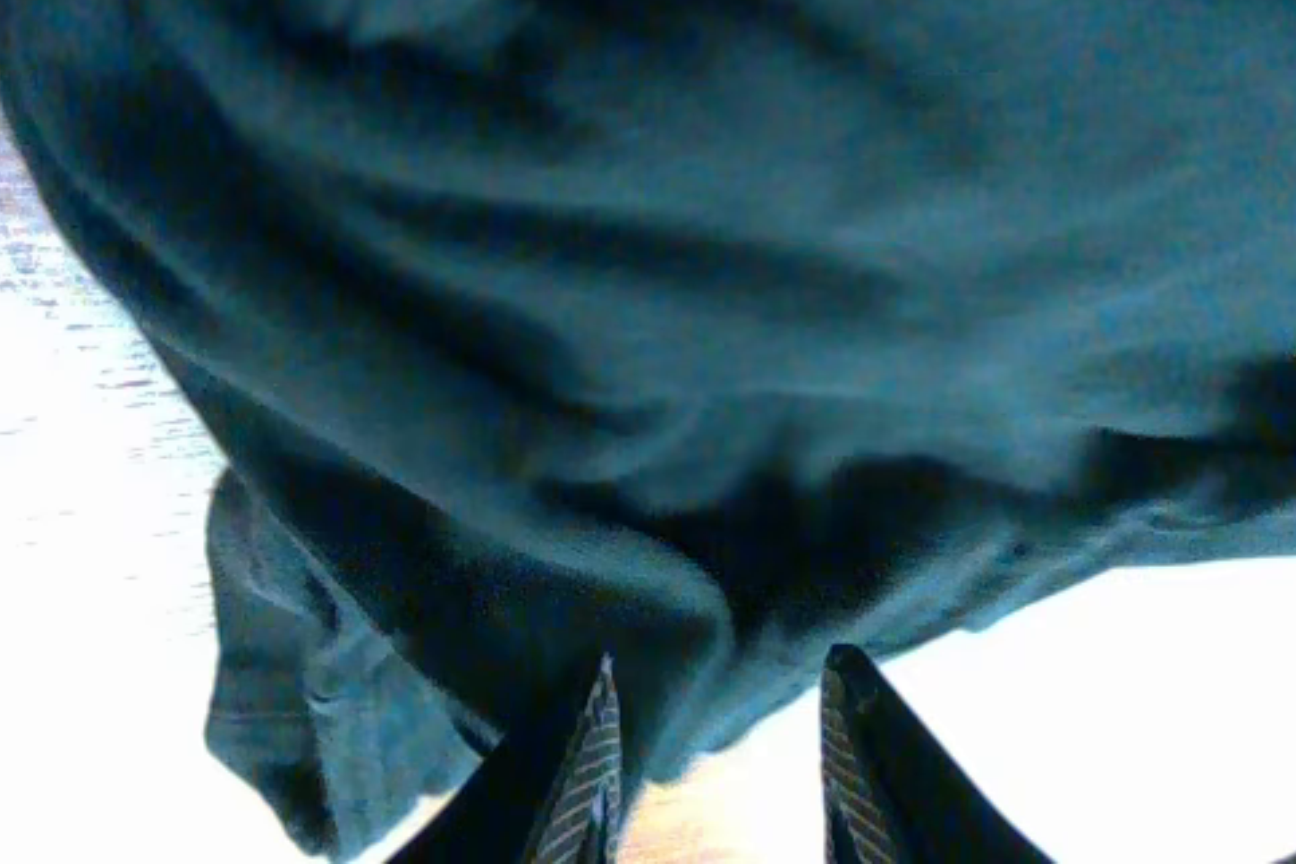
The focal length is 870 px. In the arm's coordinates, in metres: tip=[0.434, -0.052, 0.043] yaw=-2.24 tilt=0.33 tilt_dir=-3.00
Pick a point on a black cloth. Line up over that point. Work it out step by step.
Black cloth: at (768, 272)
Where the gripper would land: (653, 443)
Error right in the image ≈ 0.019 m
Error up in the image ≈ 0.021 m
Image right, in the arm's axes = (cos(yaw), sin(yaw)) = (cos(-2.24), sin(-2.24)) = (-0.620, -0.784)
Image up, in the arm's axes = (-sin(yaw), cos(yaw)) = (0.784, -0.620)
Move = error right × image right + error up × image up = 0.019 × (-0.620, -0.784) + 0.021 × (0.784, -0.620) = (0.005, -0.028) m
New position = tip + move = (0.434, -0.052) + (0.005, -0.028) = (0.439, -0.080) m
Length of the move = √(0.005² + (-0.028)²) = 0.028 m
Lined up before moving (within 0.02 m)? 0.028 ≥ 0.02, so no
